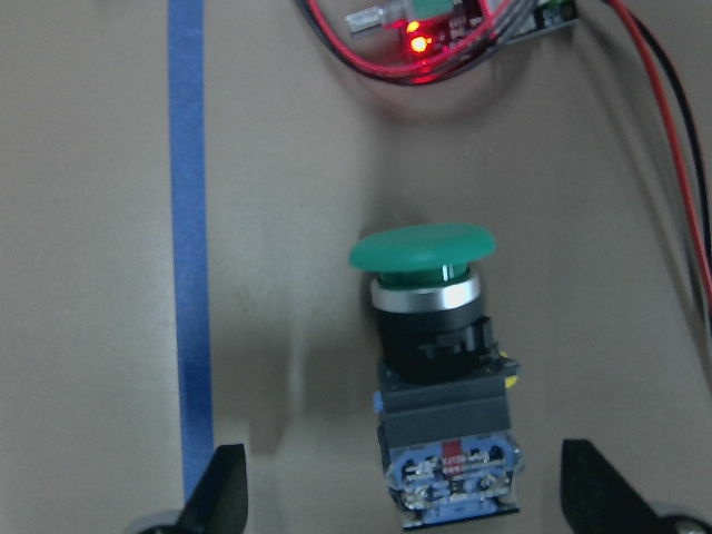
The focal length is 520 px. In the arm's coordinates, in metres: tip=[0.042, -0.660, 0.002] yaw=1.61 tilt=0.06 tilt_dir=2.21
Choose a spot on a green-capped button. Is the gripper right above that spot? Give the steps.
Green-capped button: at (426, 255)
Going straight down, the gripper lands at: (398, 453)
Error right in the picture ≈ 0.005 m
Error up in the picture ≈ 0.064 m
Picture right, in the arm's axes = (cos(yaw), sin(yaw)) = (cos(1.61), sin(1.61)) = (-0.039, 0.999)
Picture up, in the arm's axes = (-sin(yaw), cos(yaw)) = (-0.999, -0.039)
Move = error right * picture right + error up * picture up = 0.005 * (-0.039, 0.999) + 0.064 * (-0.999, -0.039) = (-0.064, 0.002) m
Goal = tip + move = (0.042, -0.660) + (-0.064, 0.002) = (-0.022, -0.658) m
Distance to move = sqrt((-0.064)^2 + 0.002^2) = 0.064 m
Lined up (within 0.02 m)? 0.064 >= 0.02, so no
